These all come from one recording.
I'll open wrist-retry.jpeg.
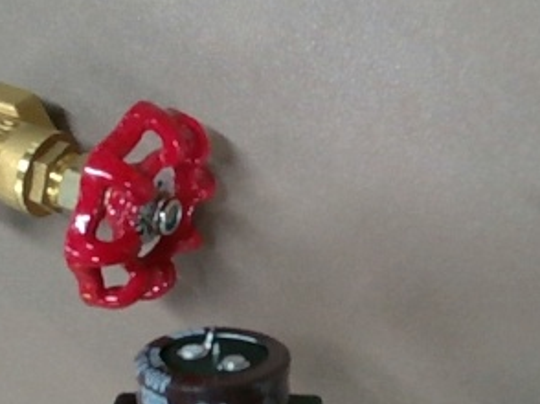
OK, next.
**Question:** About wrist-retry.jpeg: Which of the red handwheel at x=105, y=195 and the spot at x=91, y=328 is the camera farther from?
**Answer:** The spot at x=91, y=328

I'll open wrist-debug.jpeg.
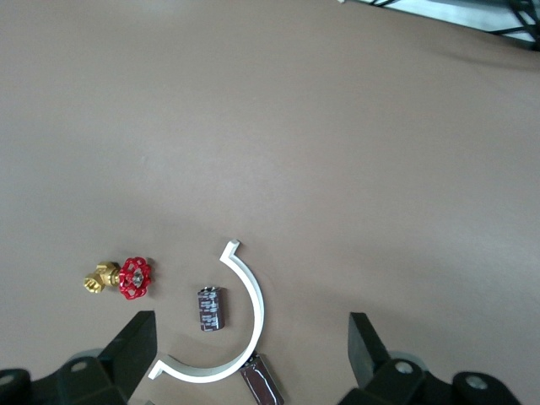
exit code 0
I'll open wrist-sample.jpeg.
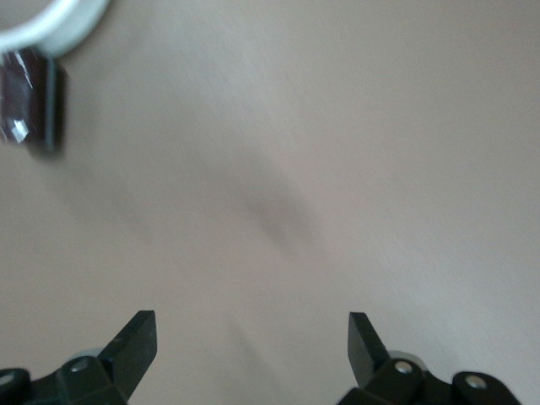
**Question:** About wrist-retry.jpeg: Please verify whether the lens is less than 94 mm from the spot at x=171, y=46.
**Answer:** Nope

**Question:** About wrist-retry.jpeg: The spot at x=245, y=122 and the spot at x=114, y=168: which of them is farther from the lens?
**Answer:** The spot at x=245, y=122

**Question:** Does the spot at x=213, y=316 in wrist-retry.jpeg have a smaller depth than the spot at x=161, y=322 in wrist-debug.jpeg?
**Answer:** Yep

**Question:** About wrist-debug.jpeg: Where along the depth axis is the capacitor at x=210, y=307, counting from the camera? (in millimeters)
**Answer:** Approximately 388 mm

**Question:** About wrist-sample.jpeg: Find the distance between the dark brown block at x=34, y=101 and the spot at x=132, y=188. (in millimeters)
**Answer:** Approximately 85 mm

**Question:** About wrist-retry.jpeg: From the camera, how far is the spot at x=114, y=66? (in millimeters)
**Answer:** Approximately 201 mm

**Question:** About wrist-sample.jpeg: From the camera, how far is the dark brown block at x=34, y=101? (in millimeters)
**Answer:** Approximately 220 mm

